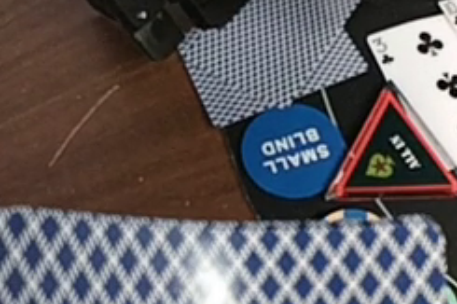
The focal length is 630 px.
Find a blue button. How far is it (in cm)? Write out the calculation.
Location: (291, 150)
Opposite edges: (249, 129), (335, 173)
Apparent size = √((335 − 249)² + (173 − 129)²) = 97 px
Actual size ≈ 4.7 cm
Distance = focal length × actual size / apparent size = 630 × 4.7 / 97 = 30.5 cm
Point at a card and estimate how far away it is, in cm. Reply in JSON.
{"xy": [420, 56], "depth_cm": 31.9}
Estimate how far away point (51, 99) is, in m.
0.324
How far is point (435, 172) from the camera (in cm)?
28.8
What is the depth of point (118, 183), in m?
0.300
